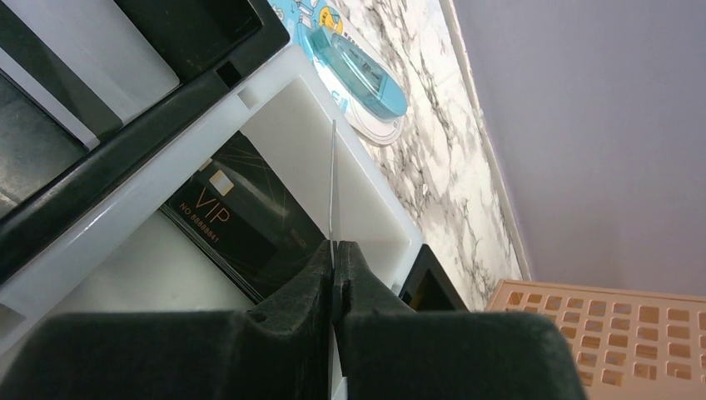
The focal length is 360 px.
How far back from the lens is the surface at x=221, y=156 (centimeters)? That's 18 cm.
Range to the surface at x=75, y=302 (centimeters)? Somewhere near 15 cm.
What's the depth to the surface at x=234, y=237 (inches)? The camera is 7 in from the surface at x=234, y=237.
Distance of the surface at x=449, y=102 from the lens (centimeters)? 39 cm, roughly.
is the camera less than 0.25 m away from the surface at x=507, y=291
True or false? False
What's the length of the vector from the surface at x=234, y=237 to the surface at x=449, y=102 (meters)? Roughly 0.29 m.
